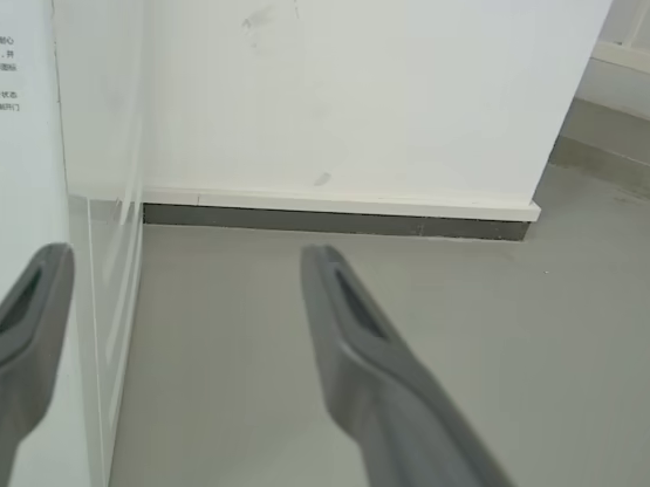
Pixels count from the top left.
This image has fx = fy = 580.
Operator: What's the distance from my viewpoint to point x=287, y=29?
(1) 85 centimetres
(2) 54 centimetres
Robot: (1)
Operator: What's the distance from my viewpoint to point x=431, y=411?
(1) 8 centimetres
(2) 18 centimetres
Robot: (1)
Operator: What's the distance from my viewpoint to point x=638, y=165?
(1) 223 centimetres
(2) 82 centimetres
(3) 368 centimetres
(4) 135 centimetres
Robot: (4)
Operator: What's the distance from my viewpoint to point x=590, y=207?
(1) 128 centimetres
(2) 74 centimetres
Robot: (1)
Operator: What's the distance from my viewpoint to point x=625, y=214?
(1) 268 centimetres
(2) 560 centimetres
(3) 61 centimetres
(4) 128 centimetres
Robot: (4)
